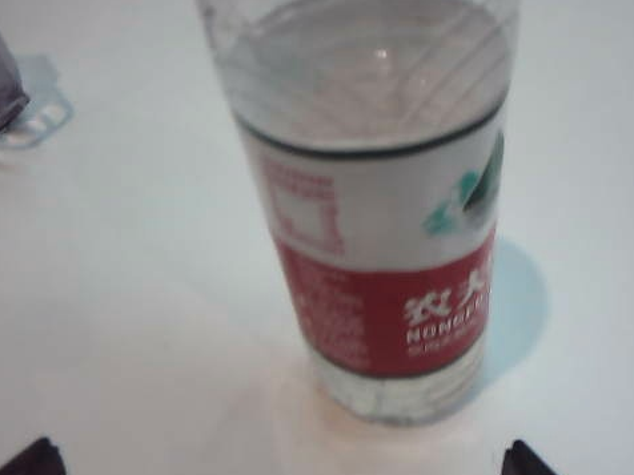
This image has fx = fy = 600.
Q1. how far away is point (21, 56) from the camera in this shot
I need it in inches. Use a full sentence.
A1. Point (21, 56) is at a depth of 16.6 inches.

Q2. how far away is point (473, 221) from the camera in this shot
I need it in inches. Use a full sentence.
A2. Point (473, 221) is at a depth of 5.5 inches.

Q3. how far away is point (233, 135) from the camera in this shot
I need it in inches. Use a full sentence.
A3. Point (233, 135) is at a depth of 13.0 inches.

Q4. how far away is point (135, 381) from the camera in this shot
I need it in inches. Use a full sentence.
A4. Point (135, 381) is at a depth of 9.5 inches.

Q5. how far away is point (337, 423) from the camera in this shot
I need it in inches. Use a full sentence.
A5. Point (337, 423) is at a depth of 8.5 inches.

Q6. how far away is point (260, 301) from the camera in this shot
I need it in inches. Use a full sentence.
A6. Point (260, 301) is at a depth of 10.1 inches.

